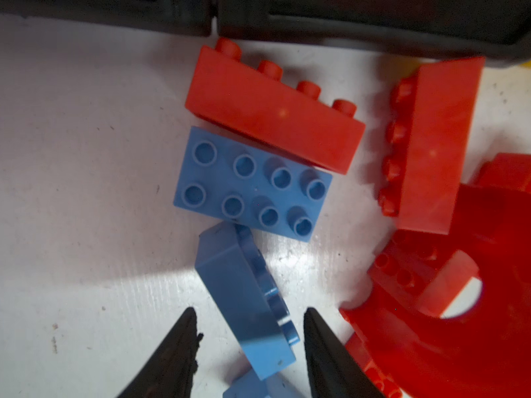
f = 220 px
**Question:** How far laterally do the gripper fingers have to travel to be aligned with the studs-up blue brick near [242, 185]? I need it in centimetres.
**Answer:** left by 0.3

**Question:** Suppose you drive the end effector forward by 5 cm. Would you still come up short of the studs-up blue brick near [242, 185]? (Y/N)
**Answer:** N

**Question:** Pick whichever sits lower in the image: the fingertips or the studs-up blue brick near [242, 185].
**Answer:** the fingertips

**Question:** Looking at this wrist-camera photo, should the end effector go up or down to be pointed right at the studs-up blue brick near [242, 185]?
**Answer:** up

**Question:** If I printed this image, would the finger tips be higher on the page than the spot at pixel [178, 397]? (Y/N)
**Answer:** Y

